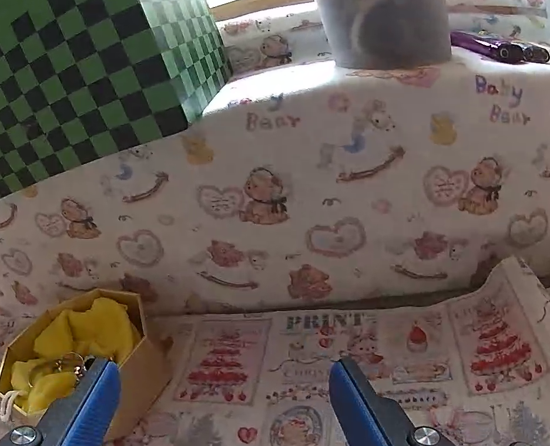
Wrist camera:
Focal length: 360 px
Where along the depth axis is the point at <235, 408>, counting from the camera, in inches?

around 7.3 in

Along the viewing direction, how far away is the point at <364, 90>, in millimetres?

around 170 mm

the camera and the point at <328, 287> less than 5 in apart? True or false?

false

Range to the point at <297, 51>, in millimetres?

around 261 mm

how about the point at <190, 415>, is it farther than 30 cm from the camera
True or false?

false

